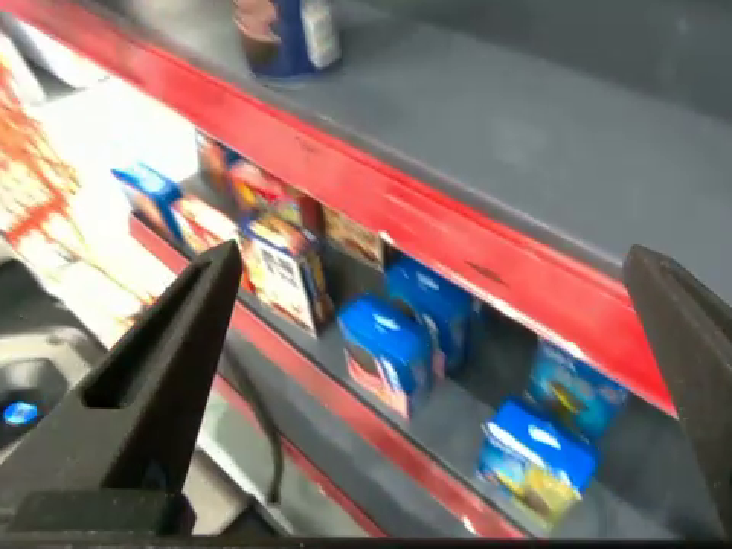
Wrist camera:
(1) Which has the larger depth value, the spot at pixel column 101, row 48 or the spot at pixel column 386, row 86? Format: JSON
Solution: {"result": "spot at pixel column 101, row 48"}
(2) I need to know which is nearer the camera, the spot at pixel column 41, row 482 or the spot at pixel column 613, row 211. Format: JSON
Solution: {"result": "spot at pixel column 41, row 482"}
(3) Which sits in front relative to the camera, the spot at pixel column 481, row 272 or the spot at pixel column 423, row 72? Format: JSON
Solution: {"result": "spot at pixel column 481, row 272"}
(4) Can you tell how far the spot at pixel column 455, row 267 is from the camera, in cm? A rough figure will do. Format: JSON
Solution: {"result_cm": 28}
